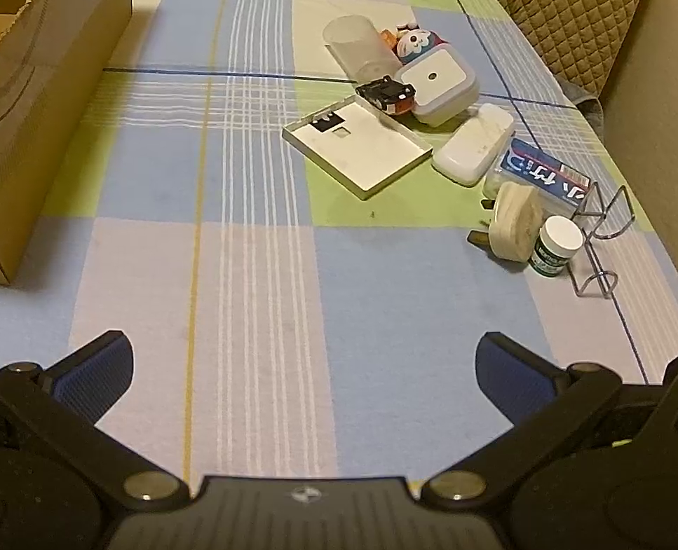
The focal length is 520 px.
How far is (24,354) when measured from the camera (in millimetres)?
252

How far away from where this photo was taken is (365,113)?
43.0 cm

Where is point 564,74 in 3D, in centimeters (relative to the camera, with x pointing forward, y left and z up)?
(91.1, -45.2, 38.1)

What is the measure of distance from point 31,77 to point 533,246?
348 mm

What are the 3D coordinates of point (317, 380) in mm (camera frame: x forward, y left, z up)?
(284, 11, -58)

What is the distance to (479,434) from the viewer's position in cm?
28.2

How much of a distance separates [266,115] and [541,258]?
24.2cm

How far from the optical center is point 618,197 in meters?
0.431

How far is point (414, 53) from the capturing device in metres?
0.444

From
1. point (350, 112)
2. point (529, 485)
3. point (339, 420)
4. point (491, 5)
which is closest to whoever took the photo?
point (529, 485)

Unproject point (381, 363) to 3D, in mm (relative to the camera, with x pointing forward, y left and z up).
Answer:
(298, -25, -51)

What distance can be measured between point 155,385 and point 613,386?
232 mm

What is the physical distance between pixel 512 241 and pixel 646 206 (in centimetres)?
81.4

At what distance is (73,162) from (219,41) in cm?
20.1

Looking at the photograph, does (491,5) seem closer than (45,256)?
No

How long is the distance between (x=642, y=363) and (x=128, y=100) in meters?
0.447

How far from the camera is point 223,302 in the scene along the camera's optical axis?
30.1 centimetres

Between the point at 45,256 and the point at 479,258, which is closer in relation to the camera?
the point at 45,256

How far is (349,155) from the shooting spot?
1.294 ft

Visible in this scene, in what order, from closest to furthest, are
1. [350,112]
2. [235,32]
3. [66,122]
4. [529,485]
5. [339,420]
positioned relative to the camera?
[529,485]
[339,420]
[66,122]
[350,112]
[235,32]

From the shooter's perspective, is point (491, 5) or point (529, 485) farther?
point (491, 5)

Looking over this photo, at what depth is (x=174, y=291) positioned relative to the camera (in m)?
0.298

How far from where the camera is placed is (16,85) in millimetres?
236
